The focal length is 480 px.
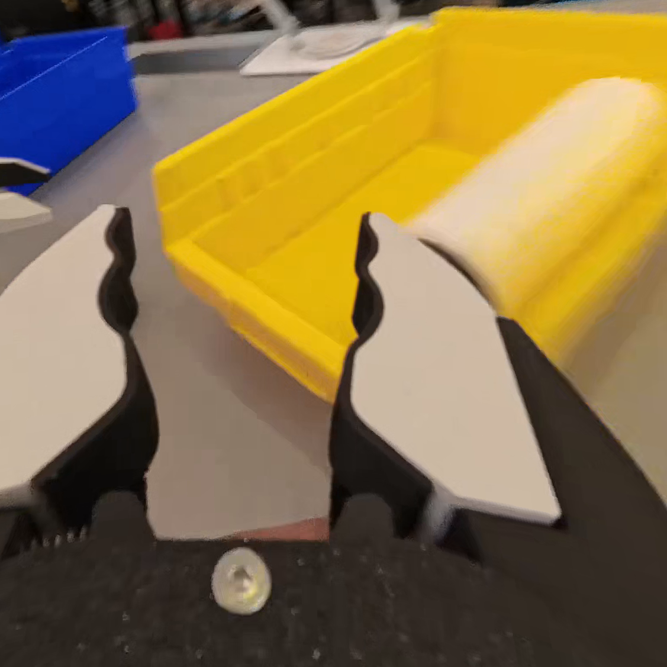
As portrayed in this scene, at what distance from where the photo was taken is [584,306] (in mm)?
211

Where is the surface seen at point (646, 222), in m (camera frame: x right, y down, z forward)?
(0.127, -0.051, 0.222)

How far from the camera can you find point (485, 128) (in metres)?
0.39

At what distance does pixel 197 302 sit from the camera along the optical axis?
320 millimetres

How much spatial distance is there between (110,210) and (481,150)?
1.189 feet

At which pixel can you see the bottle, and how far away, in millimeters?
(552, 174), 235 millimeters

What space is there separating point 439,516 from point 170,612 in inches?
1.42

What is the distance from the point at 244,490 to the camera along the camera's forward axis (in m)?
0.24

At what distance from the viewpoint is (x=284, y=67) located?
0.59 m

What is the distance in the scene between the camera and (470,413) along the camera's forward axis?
0.261 feet

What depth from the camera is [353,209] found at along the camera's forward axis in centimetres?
36.8

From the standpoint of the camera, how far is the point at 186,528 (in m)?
0.23

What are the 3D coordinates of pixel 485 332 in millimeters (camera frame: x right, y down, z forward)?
(26, -2, 93)
